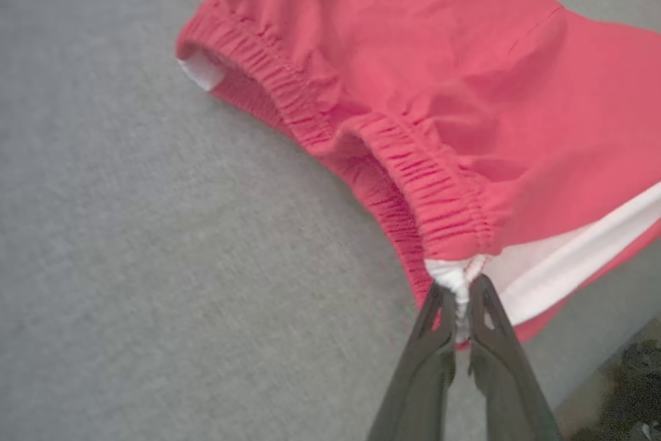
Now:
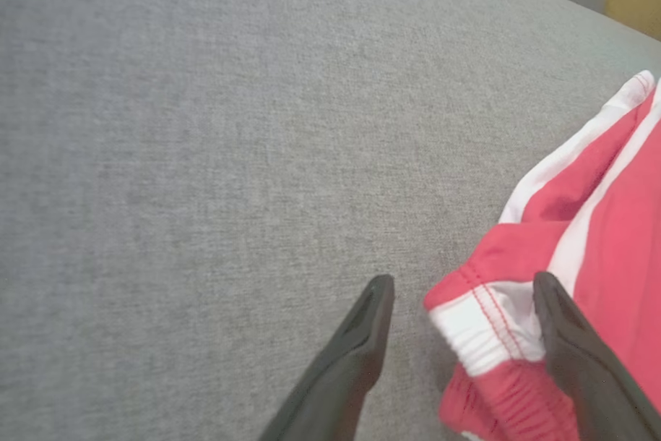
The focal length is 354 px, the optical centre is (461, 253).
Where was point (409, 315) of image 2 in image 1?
[182, 101]
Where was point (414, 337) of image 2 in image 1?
[190, 114]
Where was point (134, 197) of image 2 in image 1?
out of view
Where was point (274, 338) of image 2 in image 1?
[75, 134]
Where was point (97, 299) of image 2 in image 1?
out of view
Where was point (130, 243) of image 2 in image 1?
out of view
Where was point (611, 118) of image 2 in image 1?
out of view
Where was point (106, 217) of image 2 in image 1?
out of view
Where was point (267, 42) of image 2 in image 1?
out of view
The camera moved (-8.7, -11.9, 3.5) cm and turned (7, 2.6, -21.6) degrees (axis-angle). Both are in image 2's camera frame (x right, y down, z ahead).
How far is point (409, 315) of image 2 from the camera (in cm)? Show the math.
Same point in image 1: (182, 101)
Lens distortion: too large to triangulate
Depth ≈ 13.0 cm
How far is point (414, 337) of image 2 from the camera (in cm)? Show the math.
Same point in image 1: (190, 114)
Lens distortion: too large to triangulate
Depth ≈ 12.9 cm
